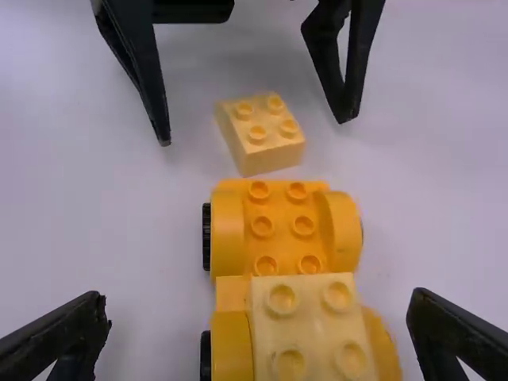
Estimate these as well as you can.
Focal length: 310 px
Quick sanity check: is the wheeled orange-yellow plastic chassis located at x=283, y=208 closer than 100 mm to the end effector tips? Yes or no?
Yes.
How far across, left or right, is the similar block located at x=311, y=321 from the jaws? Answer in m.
Right by 0.015 m.
